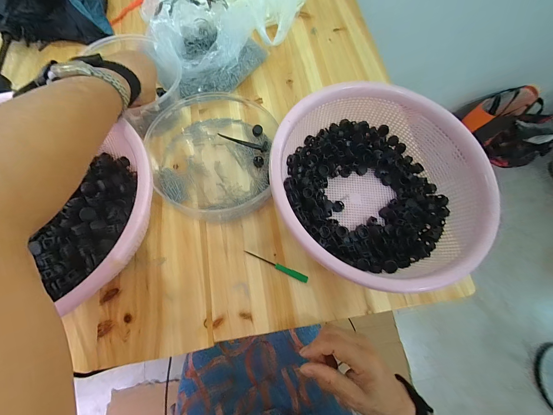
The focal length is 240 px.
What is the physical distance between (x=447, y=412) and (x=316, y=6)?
1420mm

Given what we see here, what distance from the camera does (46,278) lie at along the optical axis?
271 mm

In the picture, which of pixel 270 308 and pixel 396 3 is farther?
pixel 396 3

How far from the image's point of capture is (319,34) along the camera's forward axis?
52.9cm

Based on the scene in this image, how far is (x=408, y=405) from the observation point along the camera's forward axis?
257mm

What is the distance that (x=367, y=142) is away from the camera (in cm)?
39.4

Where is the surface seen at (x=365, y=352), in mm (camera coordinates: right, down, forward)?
(96, 157, 258)

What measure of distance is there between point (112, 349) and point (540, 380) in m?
1.512

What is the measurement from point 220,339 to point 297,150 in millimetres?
285

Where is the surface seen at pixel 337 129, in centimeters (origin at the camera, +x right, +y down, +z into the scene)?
(9.9, -12.7, 38.9)

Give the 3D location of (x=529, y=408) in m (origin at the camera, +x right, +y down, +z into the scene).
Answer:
(0.966, 0.770, 0.912)

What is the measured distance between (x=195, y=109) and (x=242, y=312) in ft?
1.157

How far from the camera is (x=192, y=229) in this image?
1.166 feet

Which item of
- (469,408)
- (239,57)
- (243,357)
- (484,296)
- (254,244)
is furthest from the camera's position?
(484,296)

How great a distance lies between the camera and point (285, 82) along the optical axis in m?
0.470

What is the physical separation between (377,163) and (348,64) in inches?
10.15

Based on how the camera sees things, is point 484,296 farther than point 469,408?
Yes

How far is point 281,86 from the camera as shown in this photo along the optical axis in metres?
0.466

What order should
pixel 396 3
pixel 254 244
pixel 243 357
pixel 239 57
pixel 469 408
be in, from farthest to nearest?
pixel 396 3, pixel 469 408, pixel 243 357, pixel 239 57, pixel 254 244

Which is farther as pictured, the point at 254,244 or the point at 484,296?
the point at 484,296

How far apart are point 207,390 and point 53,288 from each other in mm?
364

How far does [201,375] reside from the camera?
1.637 ft

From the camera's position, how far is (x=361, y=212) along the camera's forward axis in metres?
0.378
